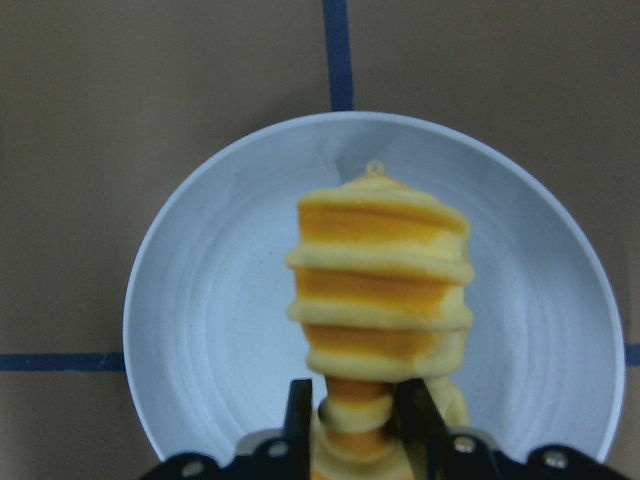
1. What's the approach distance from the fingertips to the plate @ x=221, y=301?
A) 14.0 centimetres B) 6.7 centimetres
B)
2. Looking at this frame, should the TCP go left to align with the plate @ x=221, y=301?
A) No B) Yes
B)
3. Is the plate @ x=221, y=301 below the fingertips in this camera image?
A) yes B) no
B)
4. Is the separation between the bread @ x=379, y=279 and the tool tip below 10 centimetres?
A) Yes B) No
A)
